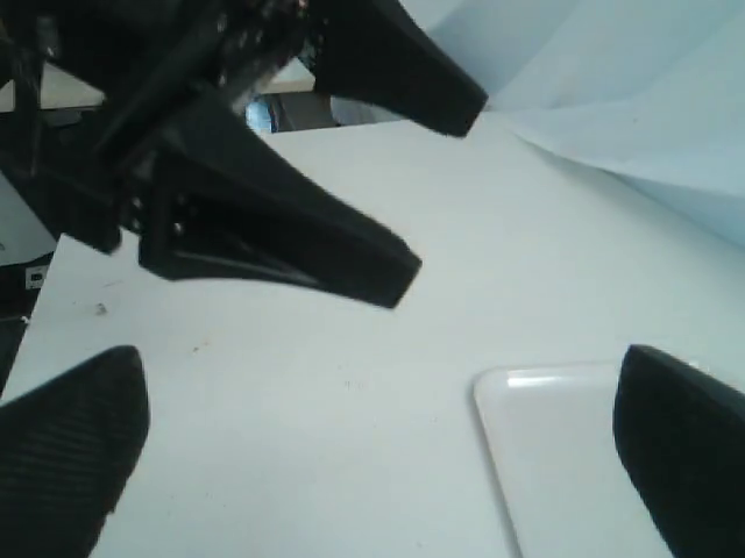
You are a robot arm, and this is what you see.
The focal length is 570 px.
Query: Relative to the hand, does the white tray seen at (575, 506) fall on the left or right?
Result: right
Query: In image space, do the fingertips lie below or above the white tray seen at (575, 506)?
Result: above
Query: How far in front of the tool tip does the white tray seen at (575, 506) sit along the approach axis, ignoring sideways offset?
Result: 0.183 m
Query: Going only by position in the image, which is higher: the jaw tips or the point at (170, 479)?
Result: the jaw tips
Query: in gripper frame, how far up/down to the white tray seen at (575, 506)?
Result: 0.200 m down
